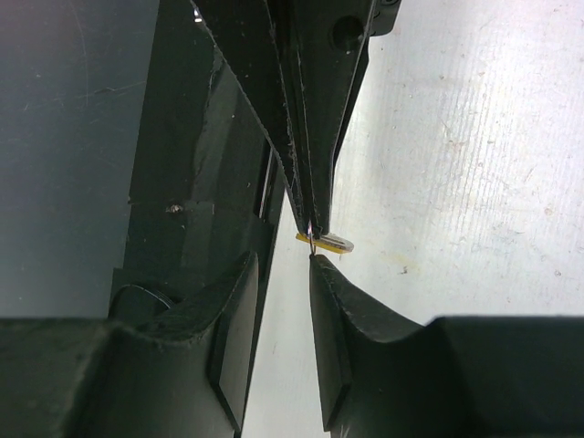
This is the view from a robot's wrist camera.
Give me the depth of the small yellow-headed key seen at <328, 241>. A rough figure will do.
6 inches
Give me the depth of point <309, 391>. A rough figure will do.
12 inches
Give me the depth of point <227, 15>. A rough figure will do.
3 inches
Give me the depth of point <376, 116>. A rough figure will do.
11 inches
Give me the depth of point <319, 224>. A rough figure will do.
5 inches
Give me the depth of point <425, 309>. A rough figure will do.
11 inches
